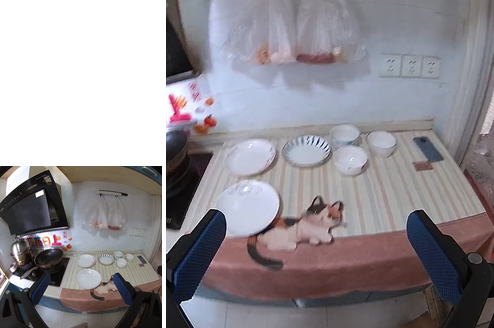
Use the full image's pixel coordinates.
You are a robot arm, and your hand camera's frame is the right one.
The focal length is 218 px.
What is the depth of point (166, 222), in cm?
57.5
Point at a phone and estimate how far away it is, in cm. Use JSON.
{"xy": [428, 149], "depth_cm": 80.3}
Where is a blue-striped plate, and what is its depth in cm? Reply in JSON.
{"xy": [306, 150], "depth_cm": 84.9}
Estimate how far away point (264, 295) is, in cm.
57.2
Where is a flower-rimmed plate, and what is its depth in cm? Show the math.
Position in the image: (250, 156)
Opposite edges: (225, 164), (277, 150)
Size in the image = sqrt((277 - 225)**2 + (164 - 150)**2) = 54 px
Physical size ~ 21.2 cm
Depth = focal length * physical size / size in the image = 218 * 21.2 / 54 = 85.6 cm
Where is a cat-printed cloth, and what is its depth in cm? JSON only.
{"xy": [304, 229], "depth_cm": 57.2}
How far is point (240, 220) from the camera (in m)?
0.597
